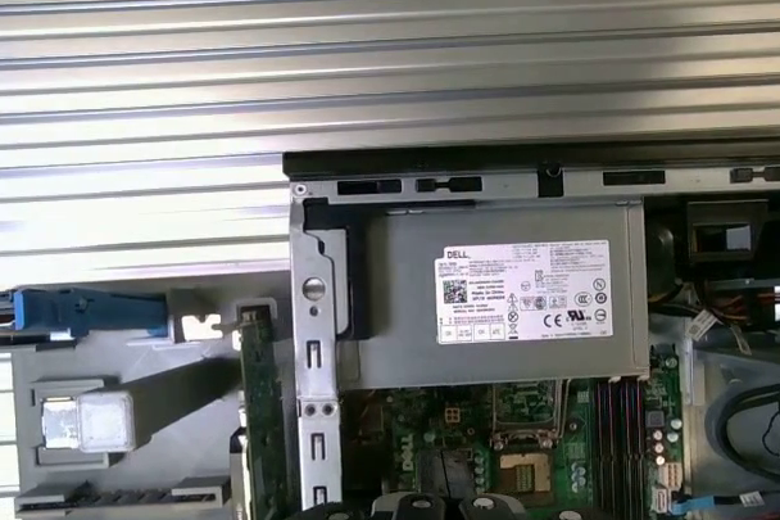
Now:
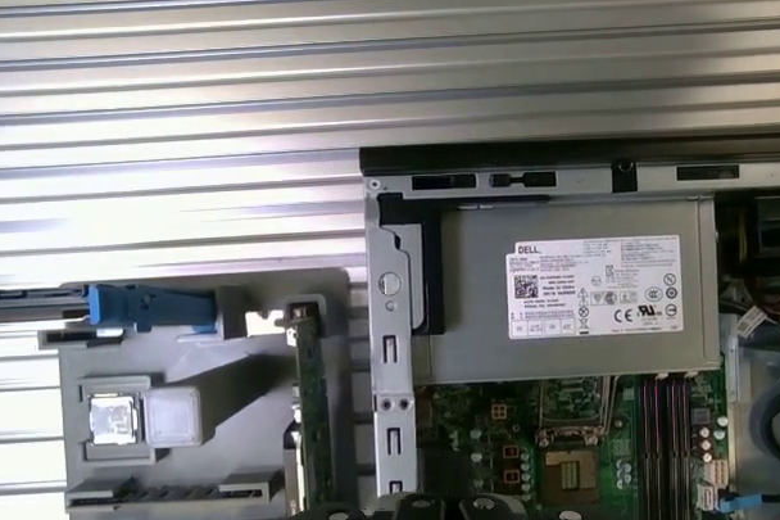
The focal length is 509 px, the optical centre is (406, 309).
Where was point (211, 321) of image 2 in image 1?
[162, 325]
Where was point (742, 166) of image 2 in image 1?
[667, 171]
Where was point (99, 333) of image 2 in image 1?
[52, 336]
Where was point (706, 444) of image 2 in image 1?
[659, 447]
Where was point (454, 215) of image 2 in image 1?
[383, 220]
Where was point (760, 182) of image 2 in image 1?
[686, 188]
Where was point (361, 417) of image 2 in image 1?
hidden
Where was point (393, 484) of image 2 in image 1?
[317, 489]
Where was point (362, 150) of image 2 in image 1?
[287, 155]
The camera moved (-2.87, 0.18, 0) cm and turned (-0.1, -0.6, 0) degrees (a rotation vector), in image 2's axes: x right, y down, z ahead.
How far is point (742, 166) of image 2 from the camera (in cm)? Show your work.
Match in image 1: (667, 171)
Lens distortion: small
Corrected for the turn = (667, 171) rotated by (0.1, 0.6, 0) degrees = (674, 169)
Shift in x = 674 - 742 = -68 px
Pixels from centre = 674 - 406 = 268 px
Depth = (focal length × move right - pixels from centre × move ahead) / shift = (509 × (-2.87) - 268 × 0) / (-68) = (-1460.83 - 0) / (-68) = -1460.83 / (-68) = 21.5 cm
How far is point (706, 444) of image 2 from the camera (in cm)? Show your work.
Match in image 1: (659, 447)
Lens distortion: small
Corrected for the turn = (659, 447) rotated by (0.1, 0.6, 0) degrees = (666, 447)
Shift in x = 666 - 706 = -40 px
Pixels from centre = 666 - 406 = 260 px
Depth = (focal length × move right - pixels from centre × move ahead) / shift = (509 × (-2.87) - 260 × 0) / (-40) = (-1460.83 - 0) / (-40) = -1460.83 / (-40) = 36.5 cm
